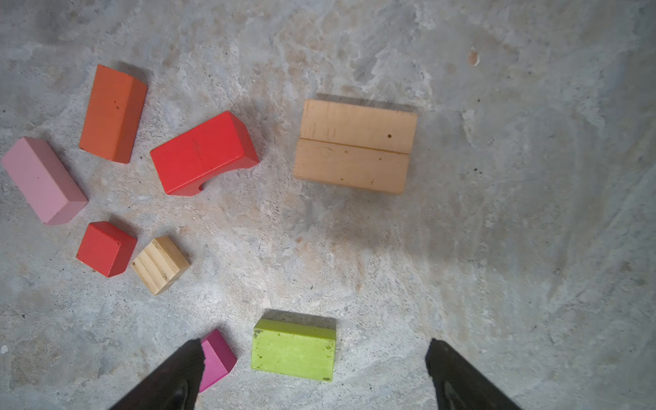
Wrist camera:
### Quick one: depth of the lime bar at pixel (293, 351)?
Around 0.162 m

### Quick one: depth of the spot at (422, 287)?
Around 0.173 m

### Quick one: depth of the spot at (273, 108)?
Around 0.177 m

### Quick one: depth of the spot at (340, 164)?
Around 0.161 m

### Quick one: depth of the spot at (144, 365)?
Around 0.181 m

### Quick one: depth of the spot at (190, 224)?
Around 0.180 m

### Camera-to-spot at (519, 339) range?
Around 0.170 m

### Need depth of the spot at (230, 325) from the camera.
Around 0.179 m

